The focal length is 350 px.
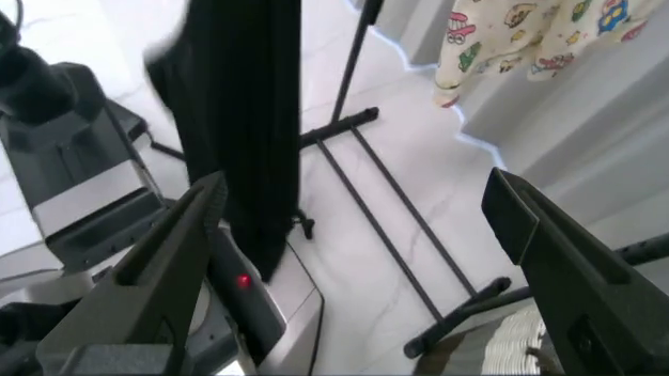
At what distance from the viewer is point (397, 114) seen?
1.300 meters

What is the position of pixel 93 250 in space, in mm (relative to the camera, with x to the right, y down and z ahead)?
(-321, 83, 451)

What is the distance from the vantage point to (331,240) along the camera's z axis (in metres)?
1.034

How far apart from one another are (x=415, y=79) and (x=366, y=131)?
1.115 feet

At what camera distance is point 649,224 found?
2.975 feet

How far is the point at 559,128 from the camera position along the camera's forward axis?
1.040m

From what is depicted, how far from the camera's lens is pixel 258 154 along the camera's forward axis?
2.070ft

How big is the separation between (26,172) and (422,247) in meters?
0.953

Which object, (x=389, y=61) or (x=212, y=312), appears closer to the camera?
(x=212, y=312)

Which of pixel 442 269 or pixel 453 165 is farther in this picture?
pixel 453 165

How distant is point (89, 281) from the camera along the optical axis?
41.4 cm

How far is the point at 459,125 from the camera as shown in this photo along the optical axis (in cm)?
131.2

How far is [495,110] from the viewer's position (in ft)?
3.848

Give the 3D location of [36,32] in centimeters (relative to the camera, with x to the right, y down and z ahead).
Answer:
(-100.6, -52.6, 113.5)

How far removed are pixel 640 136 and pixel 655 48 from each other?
0.677ft

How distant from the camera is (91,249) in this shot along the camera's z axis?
0.452 metres

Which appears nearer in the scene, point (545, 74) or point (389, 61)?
point (545, 74)

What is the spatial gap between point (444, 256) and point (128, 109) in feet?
3.574

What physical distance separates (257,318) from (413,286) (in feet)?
1.685

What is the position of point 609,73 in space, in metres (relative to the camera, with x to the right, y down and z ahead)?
(0.706, -0.295, 0.878)

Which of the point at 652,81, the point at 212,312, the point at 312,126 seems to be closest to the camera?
the point at 212,312

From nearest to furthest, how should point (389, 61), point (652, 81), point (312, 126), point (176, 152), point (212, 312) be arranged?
point (212, 312), point (652, 81), point (176, 152), point (312, 126), point (389, 61)

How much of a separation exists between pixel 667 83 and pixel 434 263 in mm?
711
